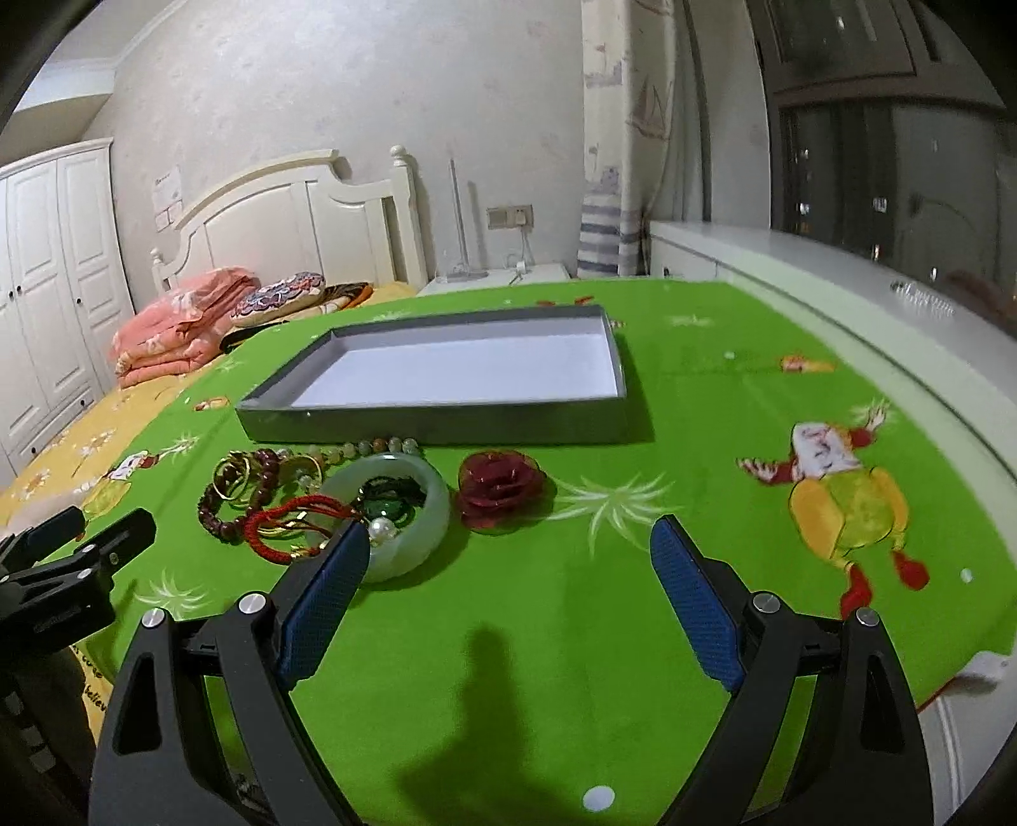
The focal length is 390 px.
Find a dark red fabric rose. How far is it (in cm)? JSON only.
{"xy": [499, 483], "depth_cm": 18.6}
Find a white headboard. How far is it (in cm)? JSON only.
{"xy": [287, 216], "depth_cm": 129.0}
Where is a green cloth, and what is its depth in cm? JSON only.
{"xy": [524, 672], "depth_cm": 12.4}
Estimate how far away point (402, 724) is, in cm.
10.7
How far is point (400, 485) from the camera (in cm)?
20.3
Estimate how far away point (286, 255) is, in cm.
138.9
